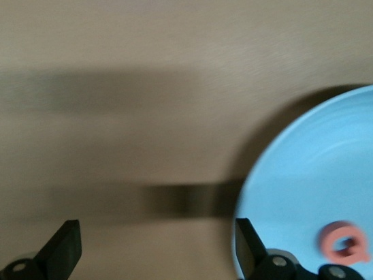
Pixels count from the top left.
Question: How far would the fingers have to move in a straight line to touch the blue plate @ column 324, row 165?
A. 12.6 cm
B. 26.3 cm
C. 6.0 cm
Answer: A.

